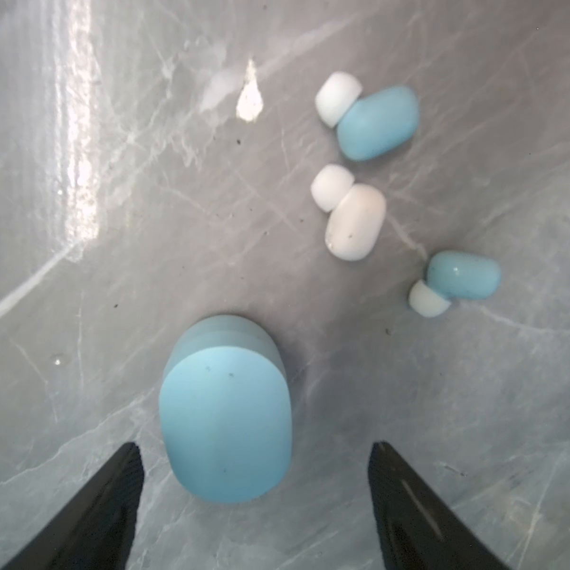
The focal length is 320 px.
Longest side of the light blue charging case at [225, 398] — how long?
0.060m.
Determine whether the light blue charging case at [225, 398] is narrower than 0.08m.
Yes.
